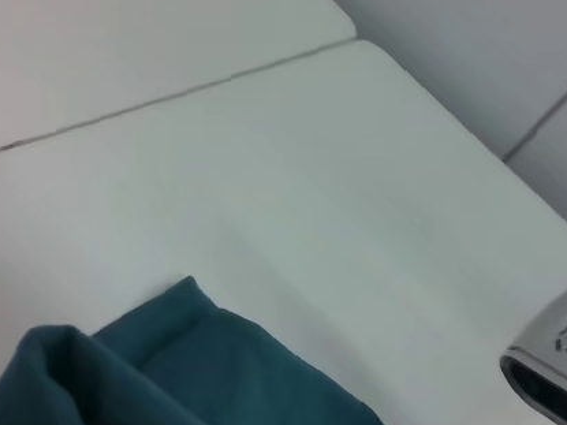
Input: farther from camera: the pale desk at (249, 186) than the spot at pixel (257, 41)?
Output: No.
Input: Need depth of the spot at pixel (437, 52) from the camera. In cm, please. Tell me briefly.
Output: Somewhere near 87.0 cm.
Input: Is the spot at pixel (172, 321) or is the spot at pixel (451, 86) the farther one from the camera? Answer in a sentence.
Output: I'd go with the spot at pixel (451, 86).
